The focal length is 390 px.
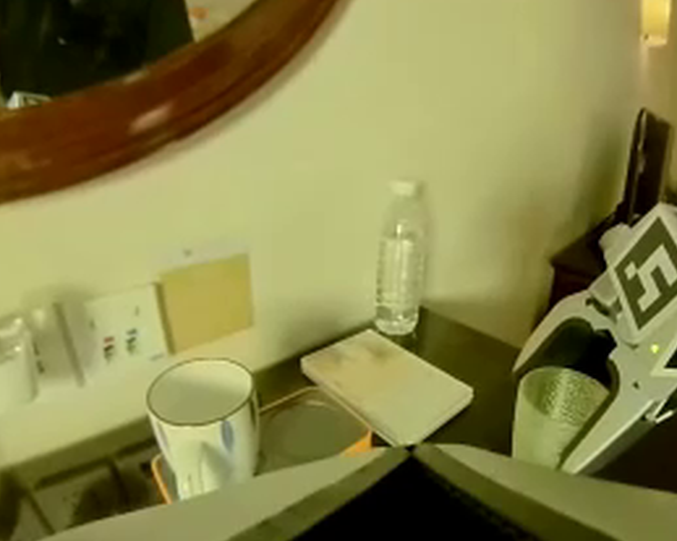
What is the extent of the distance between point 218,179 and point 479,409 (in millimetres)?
377

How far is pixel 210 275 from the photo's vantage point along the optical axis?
1.410ft

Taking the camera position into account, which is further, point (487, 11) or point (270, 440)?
point (487, 11)

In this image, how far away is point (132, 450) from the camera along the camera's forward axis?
414mm

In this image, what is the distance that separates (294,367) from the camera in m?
0.51

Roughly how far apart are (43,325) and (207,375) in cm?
16.4

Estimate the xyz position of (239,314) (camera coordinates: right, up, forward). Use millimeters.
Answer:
(-116, -52, 466)

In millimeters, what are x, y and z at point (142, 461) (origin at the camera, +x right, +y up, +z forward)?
(-228, -217, 421)

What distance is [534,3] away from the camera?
70.6 cm

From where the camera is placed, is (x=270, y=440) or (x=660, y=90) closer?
(x=270, y=440)

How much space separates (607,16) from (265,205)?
146.0cm

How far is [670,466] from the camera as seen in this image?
0.29 metres

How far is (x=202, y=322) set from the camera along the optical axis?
1.436 ft

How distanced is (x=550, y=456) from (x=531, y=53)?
0.85 meters

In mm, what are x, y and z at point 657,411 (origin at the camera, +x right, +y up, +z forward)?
(202, -97, 200)

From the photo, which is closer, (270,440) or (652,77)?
(270,440)

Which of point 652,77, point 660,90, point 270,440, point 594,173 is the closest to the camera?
point 270,440

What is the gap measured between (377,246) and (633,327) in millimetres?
416

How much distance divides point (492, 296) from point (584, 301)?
0.66m

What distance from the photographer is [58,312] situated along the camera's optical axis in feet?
1.09

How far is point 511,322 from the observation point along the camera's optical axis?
3.449ft

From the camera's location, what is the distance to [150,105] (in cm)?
31.8

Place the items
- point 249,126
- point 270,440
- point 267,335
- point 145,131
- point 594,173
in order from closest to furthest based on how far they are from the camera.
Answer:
point 145,131, point 270,440, point 249,126, point 267,335, point 594,173
